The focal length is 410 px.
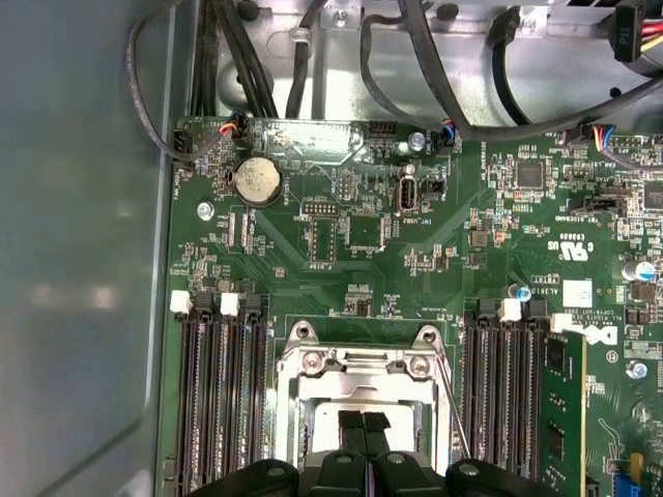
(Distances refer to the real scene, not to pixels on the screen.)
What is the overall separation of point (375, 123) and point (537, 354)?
123 mm

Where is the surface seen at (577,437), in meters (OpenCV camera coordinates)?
(0.091, 0.068, 0.149)

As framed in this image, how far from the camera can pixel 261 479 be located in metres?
0.09

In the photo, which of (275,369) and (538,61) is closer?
(275,369)

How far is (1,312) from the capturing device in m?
0.10

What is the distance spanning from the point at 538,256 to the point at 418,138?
0.250 ft

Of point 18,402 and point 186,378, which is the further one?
point 186,378

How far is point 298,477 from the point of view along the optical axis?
9.5 cm

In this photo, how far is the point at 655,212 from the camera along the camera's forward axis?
184mm

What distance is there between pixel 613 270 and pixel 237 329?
0.17 m

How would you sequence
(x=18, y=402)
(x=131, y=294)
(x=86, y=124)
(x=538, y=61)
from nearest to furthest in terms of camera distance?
(x=18, y=402), (x=86, y=124), (x=131, y=294), (x=538, y=61)

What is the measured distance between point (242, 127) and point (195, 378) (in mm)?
111

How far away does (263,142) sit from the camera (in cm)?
18.7

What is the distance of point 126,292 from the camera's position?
0.513 feet

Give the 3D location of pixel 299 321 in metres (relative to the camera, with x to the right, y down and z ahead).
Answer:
(-0.014, 0.030, 0.181)

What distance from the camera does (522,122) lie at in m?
0.19

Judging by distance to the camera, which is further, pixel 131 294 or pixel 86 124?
pixel 131 294

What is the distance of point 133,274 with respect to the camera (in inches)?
6.32

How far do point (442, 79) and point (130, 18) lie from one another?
0.12 m

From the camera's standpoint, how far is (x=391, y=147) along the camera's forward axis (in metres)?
0.19

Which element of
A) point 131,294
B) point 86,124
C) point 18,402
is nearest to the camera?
point 18,402

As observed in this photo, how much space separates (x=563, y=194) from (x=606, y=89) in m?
0.07

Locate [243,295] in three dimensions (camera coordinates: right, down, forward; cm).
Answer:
(-3.9, 1.8, 18.2)
